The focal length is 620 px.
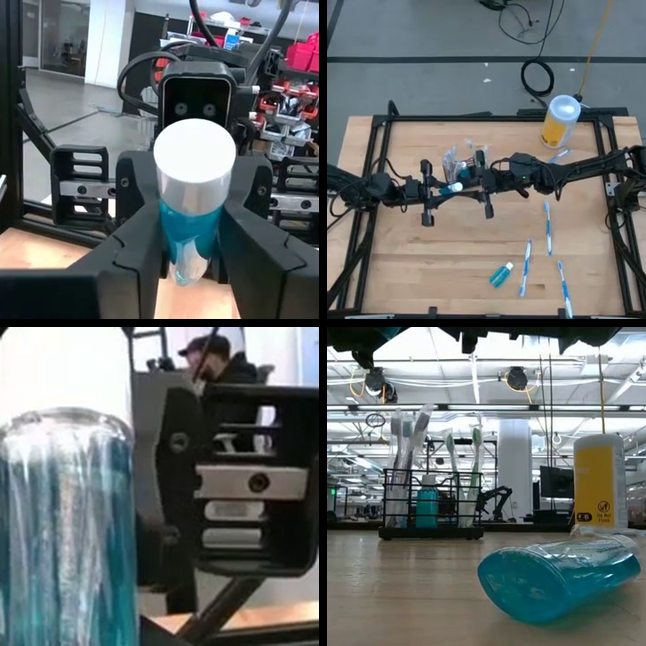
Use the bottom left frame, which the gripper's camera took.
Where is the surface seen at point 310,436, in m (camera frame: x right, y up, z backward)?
(0.042, 0.014, -0.197)

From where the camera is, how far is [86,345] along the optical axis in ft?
0.328

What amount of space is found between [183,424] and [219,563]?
0.168 ft

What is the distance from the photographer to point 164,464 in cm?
16.3

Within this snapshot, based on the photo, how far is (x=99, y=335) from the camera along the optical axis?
102 millimetres

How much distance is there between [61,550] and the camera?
0.079m

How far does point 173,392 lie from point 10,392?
7.3cm

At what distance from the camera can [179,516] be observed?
0.170m

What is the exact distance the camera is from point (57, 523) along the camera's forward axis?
81mm

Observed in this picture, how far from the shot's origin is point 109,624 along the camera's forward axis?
0.078m

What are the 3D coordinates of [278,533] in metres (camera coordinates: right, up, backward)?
(0.034, -0.014, -0.204)

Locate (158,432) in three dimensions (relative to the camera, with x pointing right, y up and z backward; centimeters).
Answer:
(-0.1, 1.3, -15.1)

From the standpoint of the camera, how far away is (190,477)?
0.551ft

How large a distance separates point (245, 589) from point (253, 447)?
50.0 cm

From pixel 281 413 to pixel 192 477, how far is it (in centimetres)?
4.1

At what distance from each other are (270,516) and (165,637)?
0.115 metres

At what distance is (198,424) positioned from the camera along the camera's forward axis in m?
0.167

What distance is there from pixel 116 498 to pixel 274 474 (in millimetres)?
111
